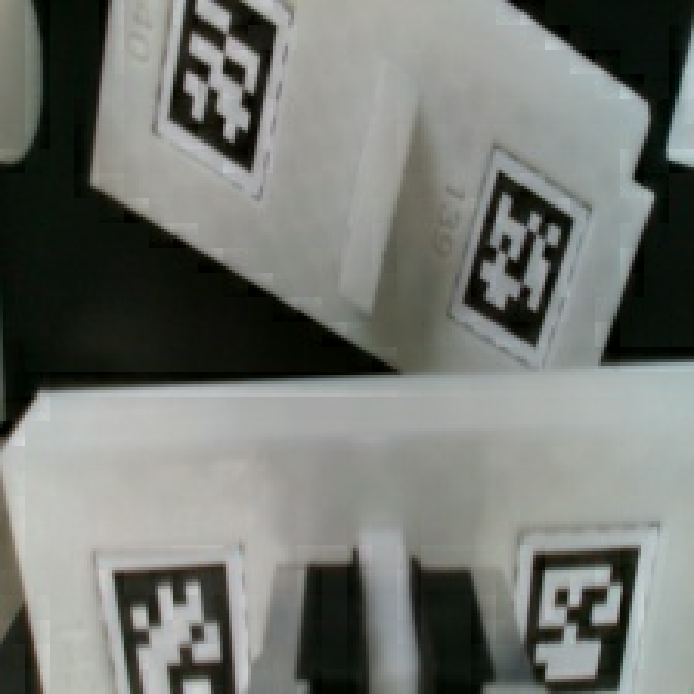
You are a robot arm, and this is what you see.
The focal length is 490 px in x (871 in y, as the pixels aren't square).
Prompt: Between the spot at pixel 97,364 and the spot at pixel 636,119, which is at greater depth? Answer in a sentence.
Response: The spot at pixel 97,364 sits farther back.

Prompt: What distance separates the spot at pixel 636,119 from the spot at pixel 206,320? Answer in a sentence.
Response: That's roughly 0.11m.

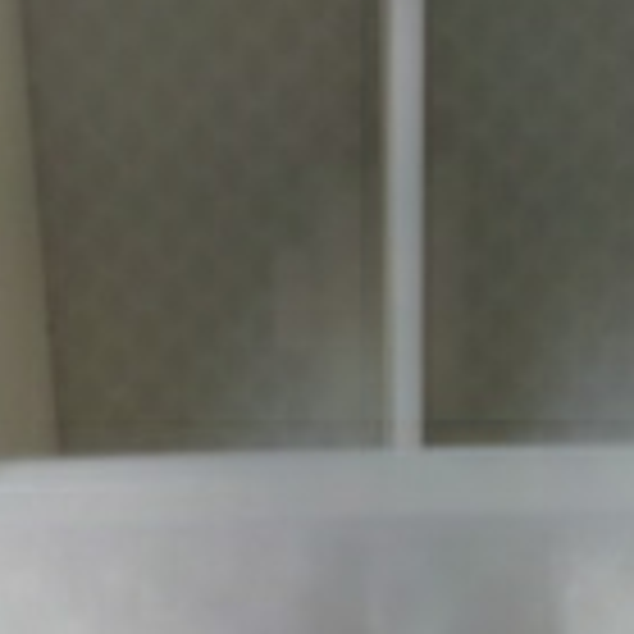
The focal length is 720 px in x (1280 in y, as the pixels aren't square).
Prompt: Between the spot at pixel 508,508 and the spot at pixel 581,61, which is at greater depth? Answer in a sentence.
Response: The spot at pixel 581,61 sits farther back.

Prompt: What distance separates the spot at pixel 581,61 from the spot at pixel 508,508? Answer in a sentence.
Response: That's roughly 0.07m.

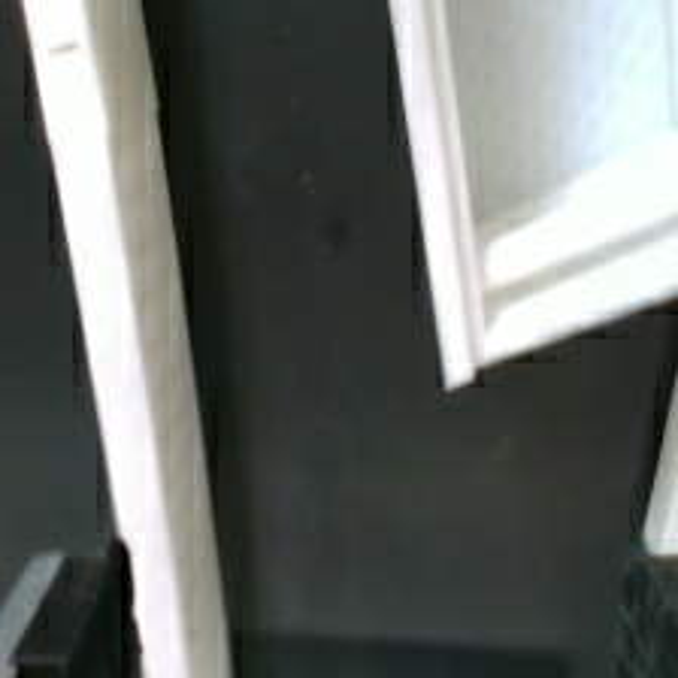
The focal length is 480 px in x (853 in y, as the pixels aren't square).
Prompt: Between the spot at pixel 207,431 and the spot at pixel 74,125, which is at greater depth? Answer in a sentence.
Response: The spot at pixel 207,431 sits farther back.

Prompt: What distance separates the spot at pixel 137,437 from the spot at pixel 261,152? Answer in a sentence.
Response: That's roughly 0.07m.

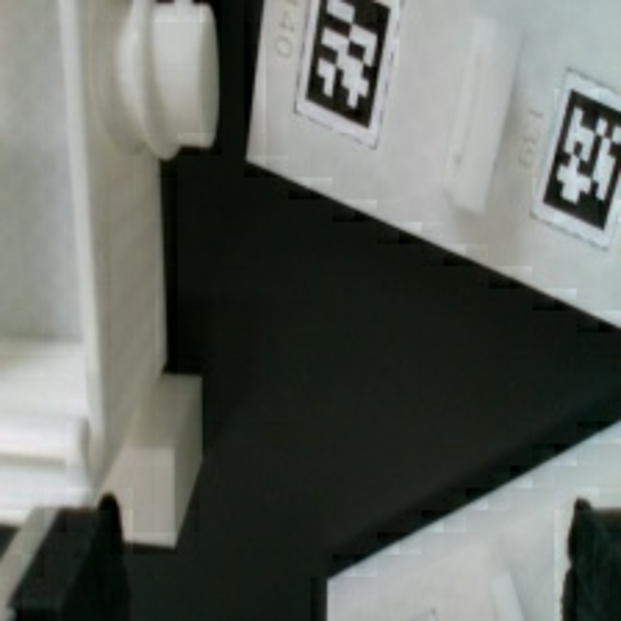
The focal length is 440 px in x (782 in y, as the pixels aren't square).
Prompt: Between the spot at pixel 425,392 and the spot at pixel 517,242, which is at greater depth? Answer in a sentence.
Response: The spot at pixel 425,392 sits farther back.

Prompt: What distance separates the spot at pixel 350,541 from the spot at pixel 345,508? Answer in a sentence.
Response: That's roughly 0.01m.

